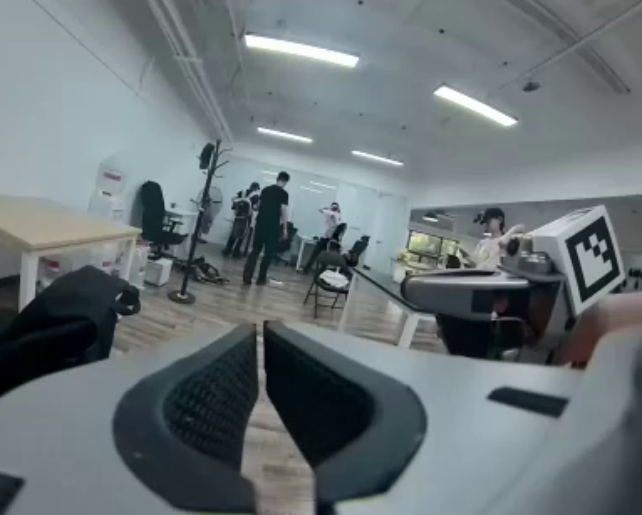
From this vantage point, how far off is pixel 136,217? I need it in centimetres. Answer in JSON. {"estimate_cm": 299.4}
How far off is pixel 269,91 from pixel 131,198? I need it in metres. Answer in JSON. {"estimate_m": 3.693}
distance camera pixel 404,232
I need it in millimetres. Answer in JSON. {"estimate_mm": 6365}
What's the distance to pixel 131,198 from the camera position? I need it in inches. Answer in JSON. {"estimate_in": 107.7}
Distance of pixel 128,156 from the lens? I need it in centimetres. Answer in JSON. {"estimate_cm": 237.2}
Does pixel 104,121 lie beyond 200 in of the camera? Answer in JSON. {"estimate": false}
